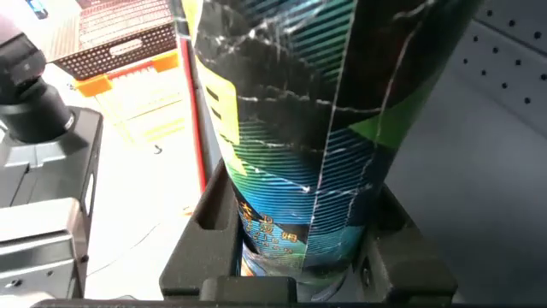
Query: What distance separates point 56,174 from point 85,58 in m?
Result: approximately 0.344 metres
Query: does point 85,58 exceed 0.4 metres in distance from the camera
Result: yes
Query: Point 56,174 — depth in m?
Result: approximately 0.395 metres
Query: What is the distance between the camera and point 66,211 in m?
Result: approximately 0.355 metres
